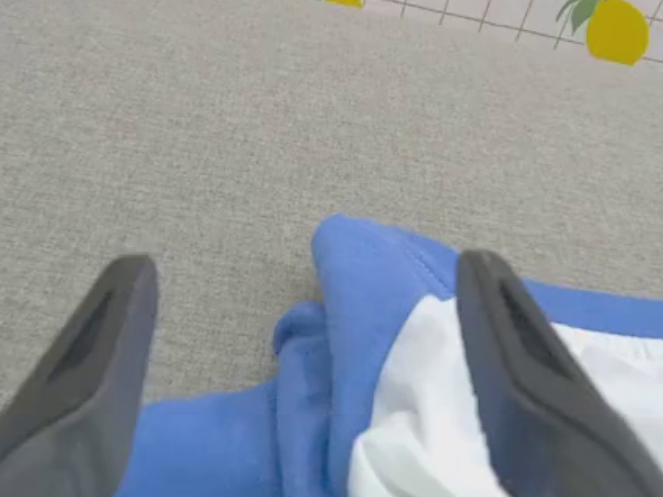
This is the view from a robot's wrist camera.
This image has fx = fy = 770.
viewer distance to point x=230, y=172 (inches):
10.5
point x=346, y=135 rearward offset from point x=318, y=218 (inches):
1.8
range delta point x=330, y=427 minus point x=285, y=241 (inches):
-2.9
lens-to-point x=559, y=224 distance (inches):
11.0
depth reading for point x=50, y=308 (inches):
8.1
